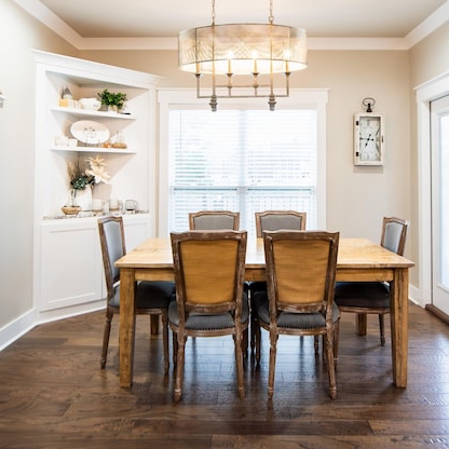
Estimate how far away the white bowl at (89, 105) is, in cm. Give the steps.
Edges: (79, 103), (101, 103)
Physical size ~ 20.7 cm
Size in the image = 101 - 79 = 22 px
Focal length ~ 400 px
Distance = focal length * physical size / size in the image = 400 * 20.7 / 22 = 376.4 cm
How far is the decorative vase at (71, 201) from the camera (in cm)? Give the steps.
Edges: (72, 189), (72, 216)
Physical size ~ 25.2 cm
Size in the image = 216 - 189 = 27 px
Distance = focal length * physical size / size in the image = 400 * 25.2 / 27 = 373.3 cm
